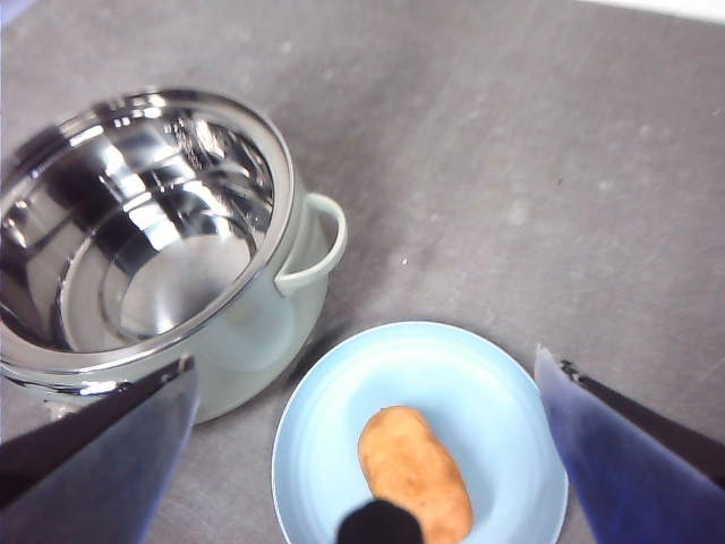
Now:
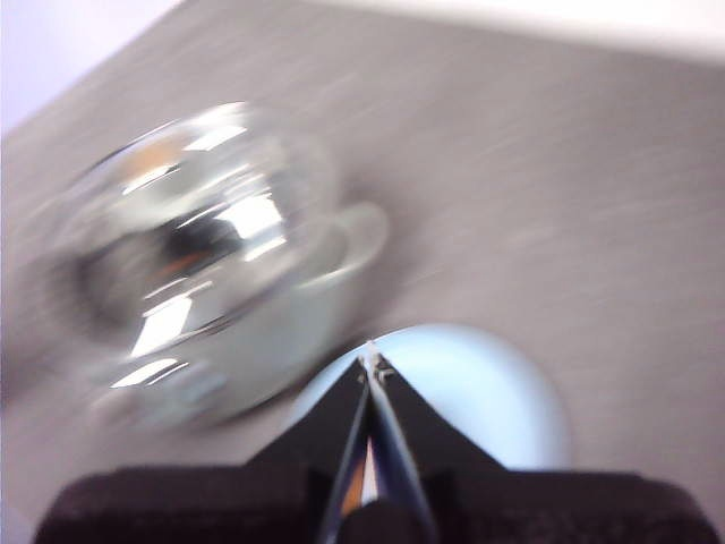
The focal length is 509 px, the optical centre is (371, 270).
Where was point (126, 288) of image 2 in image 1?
[76, 278]
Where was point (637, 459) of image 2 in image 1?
hidden
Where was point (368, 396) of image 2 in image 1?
on the gripper
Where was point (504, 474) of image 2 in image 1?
on the gripper
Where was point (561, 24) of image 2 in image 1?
out of view
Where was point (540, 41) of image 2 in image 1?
out of view
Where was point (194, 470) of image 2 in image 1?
on the gripper
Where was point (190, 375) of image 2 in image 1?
hidden
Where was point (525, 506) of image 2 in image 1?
on the gripper
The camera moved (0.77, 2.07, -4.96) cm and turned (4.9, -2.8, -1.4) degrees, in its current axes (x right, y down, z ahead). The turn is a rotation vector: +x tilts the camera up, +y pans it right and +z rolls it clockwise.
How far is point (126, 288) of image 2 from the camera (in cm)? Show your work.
In image 1: (76, 278)
Lens distortion: small
Without the rotation = (76, 278) rotated by (-4.9, 2.8, 1.4) degrees = (107, 314)
Parallax in y = 314 - 288 = 26 px
Pixels from centre = 314 - 270 = 44 px
Depth = (focal length * move down - pixels from centre * move ahead) / parallax = (509 * 2.07 - 44 * (-4.96)) / 26 = (1053.63 - (-218.24)) / 26 = 1271.87 / 26 = 48.9 cm
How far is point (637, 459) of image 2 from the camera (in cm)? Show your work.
In image 1: hidden, so can't triangulate
Depth by eye ≈ 37.9 cm
